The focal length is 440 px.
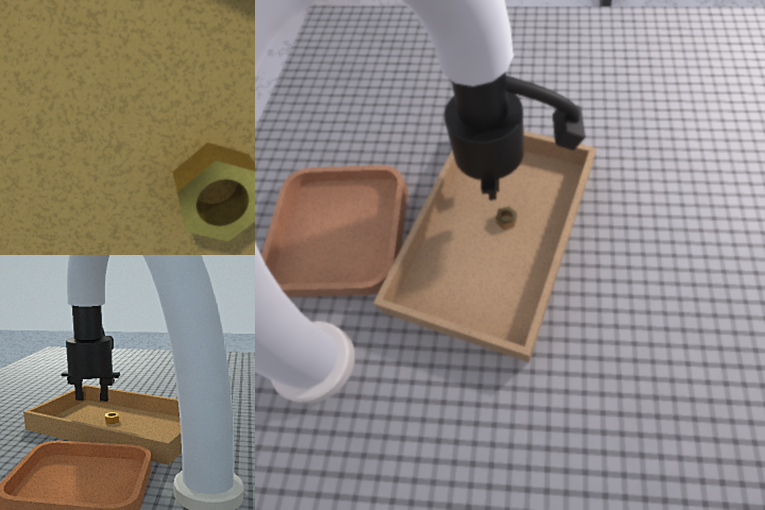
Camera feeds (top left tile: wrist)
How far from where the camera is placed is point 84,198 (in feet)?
0.471

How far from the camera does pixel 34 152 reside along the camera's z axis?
137 mm

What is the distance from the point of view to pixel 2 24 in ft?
0.401

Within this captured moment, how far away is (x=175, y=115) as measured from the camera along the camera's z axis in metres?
0.133

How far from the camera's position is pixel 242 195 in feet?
0.447
